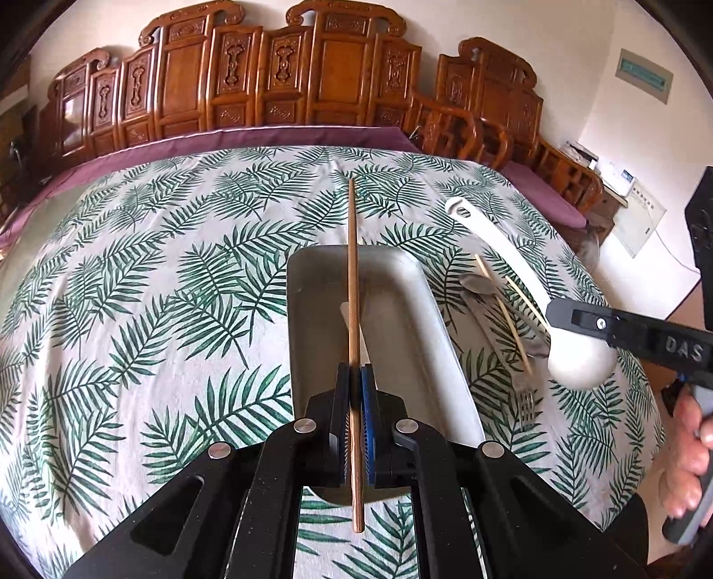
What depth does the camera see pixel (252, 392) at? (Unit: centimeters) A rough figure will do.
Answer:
Approximately 20cm
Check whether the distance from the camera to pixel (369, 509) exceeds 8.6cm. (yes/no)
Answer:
Yes
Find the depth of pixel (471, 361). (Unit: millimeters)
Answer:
Approximately 256mm
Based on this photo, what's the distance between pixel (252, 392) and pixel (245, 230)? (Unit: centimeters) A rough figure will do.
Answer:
Approximately 21cm
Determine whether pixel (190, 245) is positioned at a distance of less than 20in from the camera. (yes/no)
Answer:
Yes
